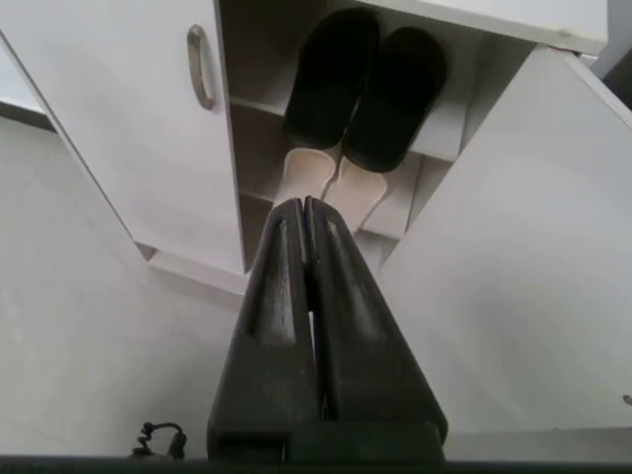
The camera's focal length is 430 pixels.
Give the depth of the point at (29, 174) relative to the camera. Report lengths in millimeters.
I'd say 1199 mm.
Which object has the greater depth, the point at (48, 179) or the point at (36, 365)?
Probably the point at (48, 179).
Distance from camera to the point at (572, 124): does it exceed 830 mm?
No
